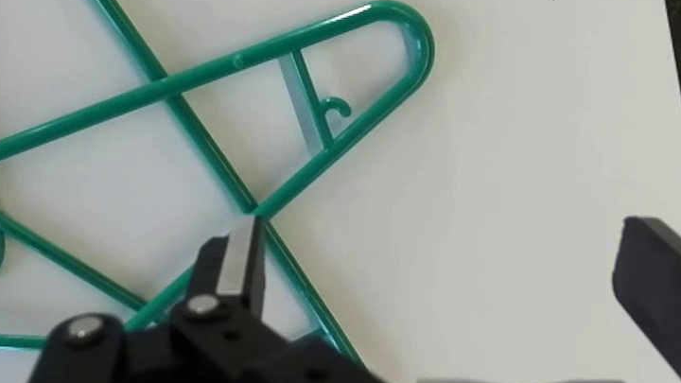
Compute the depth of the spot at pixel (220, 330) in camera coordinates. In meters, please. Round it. around 0.11 meters
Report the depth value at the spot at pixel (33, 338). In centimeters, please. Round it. around 36 centimeters
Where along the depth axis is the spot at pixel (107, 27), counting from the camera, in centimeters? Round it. around 30 centimeters
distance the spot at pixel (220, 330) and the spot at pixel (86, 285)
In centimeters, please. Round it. around 27 centimeters
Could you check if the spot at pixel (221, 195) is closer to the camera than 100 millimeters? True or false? false
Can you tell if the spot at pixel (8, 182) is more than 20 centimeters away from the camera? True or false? true
